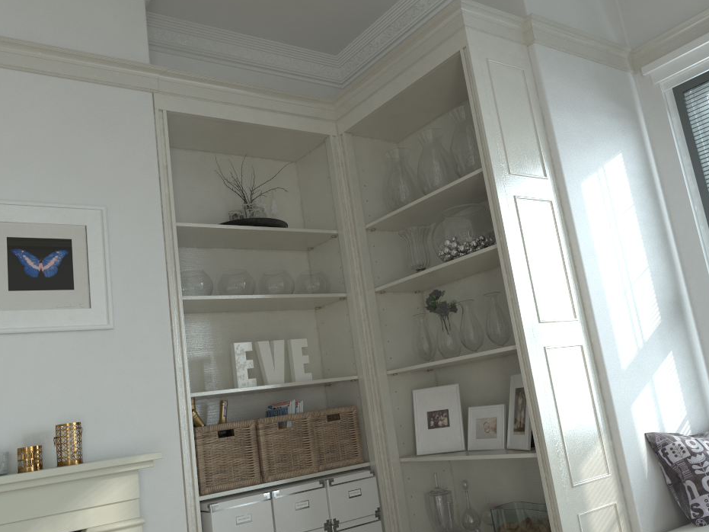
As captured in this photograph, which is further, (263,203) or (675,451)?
(263,203)

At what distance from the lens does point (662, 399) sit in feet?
9.47

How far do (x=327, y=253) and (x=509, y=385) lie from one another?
1141mm

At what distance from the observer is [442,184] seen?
3.17 m

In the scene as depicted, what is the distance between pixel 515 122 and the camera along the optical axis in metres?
2.84

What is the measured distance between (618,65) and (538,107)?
2.43ft

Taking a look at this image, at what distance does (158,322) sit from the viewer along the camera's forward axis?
2724 mm

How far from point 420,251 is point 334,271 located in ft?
1.60

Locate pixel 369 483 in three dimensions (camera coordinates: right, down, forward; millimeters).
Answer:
(69, 988, 3081)

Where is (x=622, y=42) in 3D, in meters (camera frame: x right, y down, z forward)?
(1.39, -1.16, 3.49)

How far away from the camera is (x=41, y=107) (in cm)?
266

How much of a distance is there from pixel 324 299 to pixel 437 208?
72cm

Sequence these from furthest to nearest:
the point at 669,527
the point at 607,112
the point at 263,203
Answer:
the point at 263,203 > the point at 607,112 > the point at 669,527

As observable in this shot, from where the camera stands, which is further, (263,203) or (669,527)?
(263,203)

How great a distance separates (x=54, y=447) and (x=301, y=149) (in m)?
1.94

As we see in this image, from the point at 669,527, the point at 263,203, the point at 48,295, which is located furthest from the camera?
the point at 263,203

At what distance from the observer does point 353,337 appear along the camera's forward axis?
3314 mm

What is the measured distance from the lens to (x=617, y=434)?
2.66m

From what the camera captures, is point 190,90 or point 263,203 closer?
point 190,90

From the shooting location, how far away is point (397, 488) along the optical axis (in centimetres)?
313

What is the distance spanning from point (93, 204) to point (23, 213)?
264mm

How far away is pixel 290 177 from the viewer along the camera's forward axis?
3.76 m

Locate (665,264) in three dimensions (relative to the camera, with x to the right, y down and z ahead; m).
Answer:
(1.46, -0.01, 3.18)
